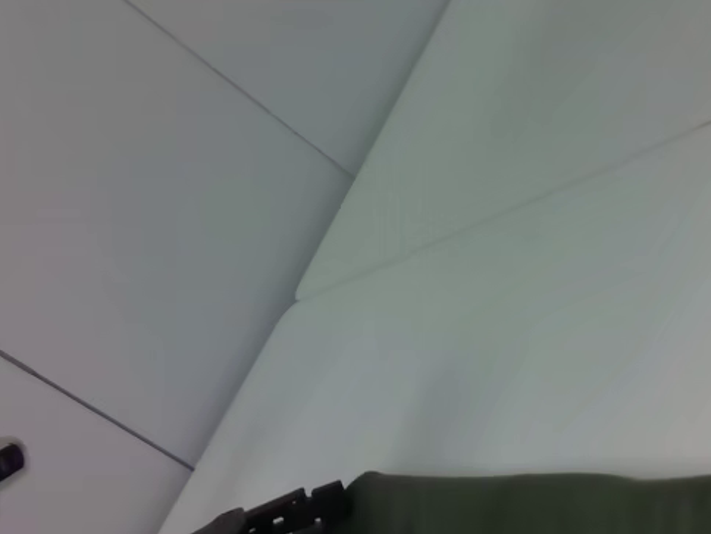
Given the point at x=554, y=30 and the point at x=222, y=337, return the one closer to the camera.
the point at x=554, y=30
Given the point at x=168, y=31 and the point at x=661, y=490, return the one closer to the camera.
the point at x=661, y=490
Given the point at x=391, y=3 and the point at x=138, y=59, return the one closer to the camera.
the point at x=138, y=59
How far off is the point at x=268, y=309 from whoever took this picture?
around 1007 millimetres
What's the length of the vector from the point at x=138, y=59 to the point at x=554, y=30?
around 448 millimetres
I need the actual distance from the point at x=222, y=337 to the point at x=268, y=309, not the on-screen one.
around 64 millimetres
